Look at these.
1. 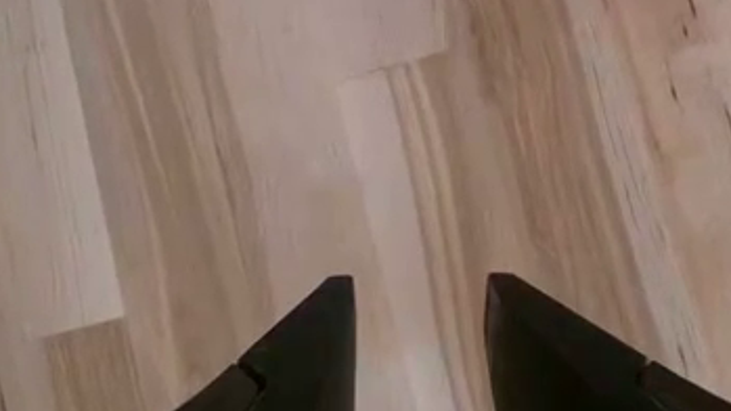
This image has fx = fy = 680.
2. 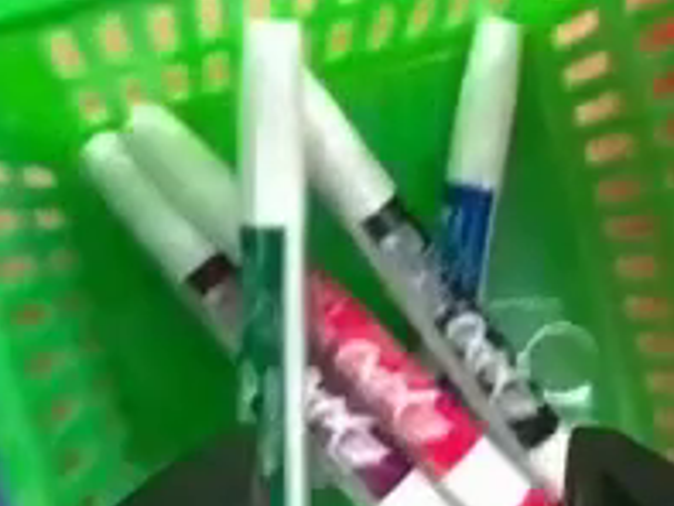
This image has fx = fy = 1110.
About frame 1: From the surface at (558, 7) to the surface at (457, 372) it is 12 cm.
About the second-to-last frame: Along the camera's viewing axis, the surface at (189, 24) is 23 cm out.
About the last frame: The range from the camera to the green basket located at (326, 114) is 17 cm.
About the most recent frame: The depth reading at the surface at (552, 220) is 20 cm.
